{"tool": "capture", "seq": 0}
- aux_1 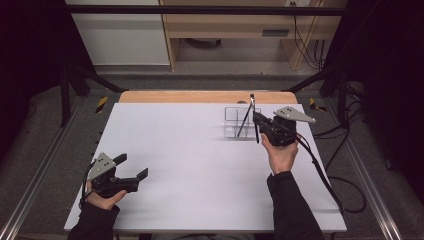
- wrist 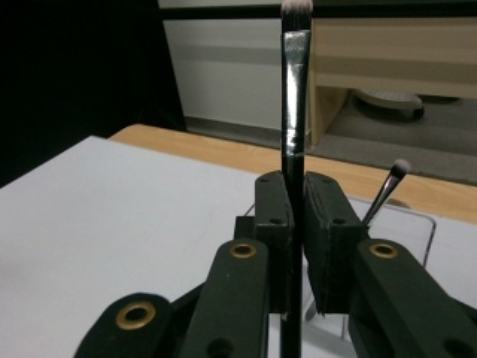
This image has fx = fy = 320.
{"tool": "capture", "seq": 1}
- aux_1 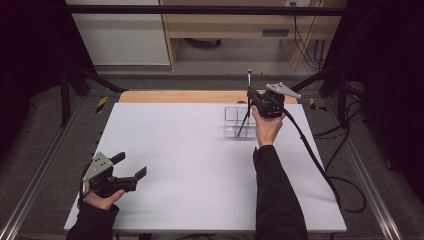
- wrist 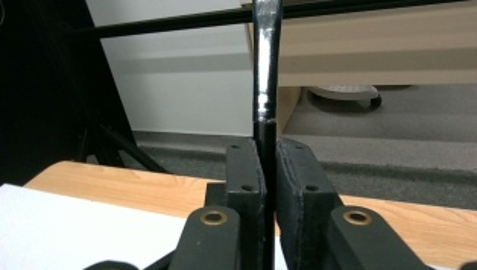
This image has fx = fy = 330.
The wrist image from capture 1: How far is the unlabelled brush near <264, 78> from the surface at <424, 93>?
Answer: ~202.6 cm
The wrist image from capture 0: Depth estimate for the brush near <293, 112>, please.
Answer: ~9.0 cm
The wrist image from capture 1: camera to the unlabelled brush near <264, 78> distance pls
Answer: ~9.1 cm
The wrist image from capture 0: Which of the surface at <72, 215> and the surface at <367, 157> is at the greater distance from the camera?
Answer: The surface at <367, 157>
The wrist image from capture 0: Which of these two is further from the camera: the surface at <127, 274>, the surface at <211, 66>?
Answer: The surface at <211, 66>
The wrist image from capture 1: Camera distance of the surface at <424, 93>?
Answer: ~182.8 cm
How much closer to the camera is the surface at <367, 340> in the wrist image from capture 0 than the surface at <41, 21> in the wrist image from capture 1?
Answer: 114.9 cm
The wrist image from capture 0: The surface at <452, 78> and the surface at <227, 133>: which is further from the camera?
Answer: The surface at <227, 133>
